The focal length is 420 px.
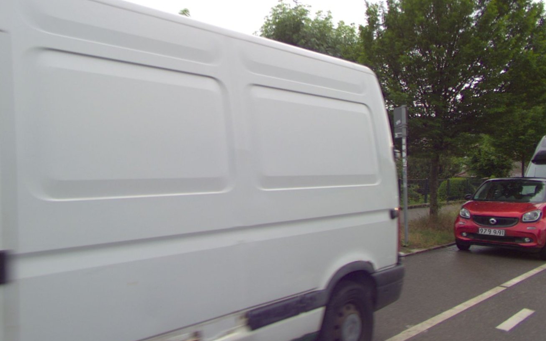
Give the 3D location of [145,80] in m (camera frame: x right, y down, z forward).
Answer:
(-0.67, -0.46, 2.12)

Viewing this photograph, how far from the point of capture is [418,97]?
430 inches

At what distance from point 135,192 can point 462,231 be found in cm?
863

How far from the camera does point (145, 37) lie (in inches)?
84.4

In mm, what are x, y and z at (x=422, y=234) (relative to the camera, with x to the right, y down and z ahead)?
(3271, 1364, 9735)

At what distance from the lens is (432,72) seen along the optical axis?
9972 millimetres

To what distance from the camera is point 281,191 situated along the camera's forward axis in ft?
8.96

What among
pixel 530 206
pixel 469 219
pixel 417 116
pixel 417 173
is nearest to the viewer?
pixel 530 206

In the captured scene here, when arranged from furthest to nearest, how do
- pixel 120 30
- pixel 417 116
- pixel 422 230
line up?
pixel 422 230 > pixel 417 116 > pixel 120 30

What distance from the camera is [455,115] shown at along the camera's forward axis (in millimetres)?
11372

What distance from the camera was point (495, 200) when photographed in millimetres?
9111

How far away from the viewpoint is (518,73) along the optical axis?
32.4 feet

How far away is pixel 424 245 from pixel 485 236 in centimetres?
113

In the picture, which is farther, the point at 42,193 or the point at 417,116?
the point at 417,116

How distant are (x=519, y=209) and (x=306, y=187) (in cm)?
724

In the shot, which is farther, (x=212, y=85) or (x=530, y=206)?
(x=530, y=206)

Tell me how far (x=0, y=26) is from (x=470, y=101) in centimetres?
1031

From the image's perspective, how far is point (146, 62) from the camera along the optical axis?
2.14 m

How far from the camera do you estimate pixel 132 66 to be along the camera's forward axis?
208 centimetres

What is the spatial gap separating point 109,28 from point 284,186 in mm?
1400

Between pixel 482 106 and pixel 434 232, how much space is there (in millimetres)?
3089

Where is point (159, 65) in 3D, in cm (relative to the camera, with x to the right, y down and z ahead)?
(-62, -55, 220)

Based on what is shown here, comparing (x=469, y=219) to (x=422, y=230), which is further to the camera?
(x=422, y=230)
